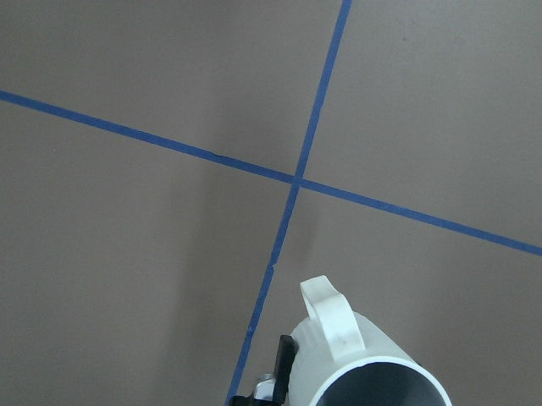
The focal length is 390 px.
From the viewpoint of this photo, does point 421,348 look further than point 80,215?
Yes

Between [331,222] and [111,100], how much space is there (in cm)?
28.2

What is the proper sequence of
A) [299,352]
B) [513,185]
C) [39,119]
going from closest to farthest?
1. [299,352]
2. [39,119]
3. [513,185]

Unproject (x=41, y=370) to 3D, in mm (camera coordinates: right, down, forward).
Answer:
(-271, 194, 461)

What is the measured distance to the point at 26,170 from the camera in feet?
1.433

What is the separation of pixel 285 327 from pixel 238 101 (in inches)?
10.56

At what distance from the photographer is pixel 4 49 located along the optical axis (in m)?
0.423

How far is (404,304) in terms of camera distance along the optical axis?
0.472 m

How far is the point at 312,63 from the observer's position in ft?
1.438

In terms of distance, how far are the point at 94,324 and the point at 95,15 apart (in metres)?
0.346

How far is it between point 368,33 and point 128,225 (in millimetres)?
345

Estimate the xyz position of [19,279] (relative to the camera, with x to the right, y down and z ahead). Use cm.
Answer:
(-28.7, 8.5, 44.9)

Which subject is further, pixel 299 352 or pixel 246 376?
pixel 246 376

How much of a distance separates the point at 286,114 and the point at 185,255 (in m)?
0.198

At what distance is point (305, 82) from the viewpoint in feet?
1.444

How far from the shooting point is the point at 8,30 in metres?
0.421

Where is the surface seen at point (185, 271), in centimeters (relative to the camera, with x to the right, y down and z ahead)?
(-9.9, 7.7, 45.6)

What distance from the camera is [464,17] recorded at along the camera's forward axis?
44.0 cm

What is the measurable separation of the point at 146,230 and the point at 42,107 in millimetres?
174

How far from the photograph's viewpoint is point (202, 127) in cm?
44.0

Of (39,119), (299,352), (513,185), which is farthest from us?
(513,185)

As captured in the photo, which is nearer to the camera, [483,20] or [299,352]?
[299,352]

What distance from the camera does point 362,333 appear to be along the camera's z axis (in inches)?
9.57
